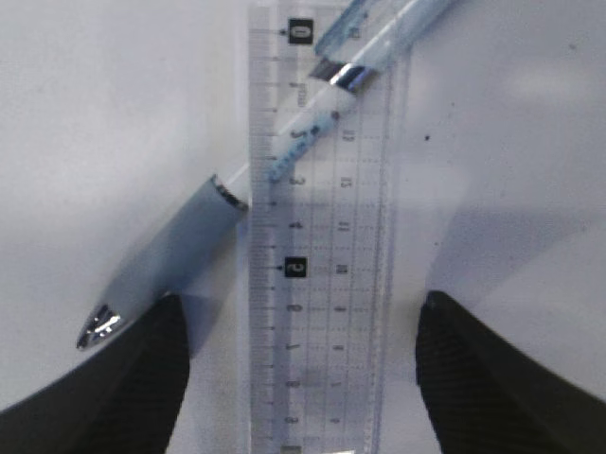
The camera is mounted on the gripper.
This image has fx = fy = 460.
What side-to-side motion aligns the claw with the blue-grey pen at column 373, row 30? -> About 1.5 centimeters right.
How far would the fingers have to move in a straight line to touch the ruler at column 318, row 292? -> Roughly 1.3 centimeters.
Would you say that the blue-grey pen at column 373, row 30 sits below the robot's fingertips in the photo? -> No.
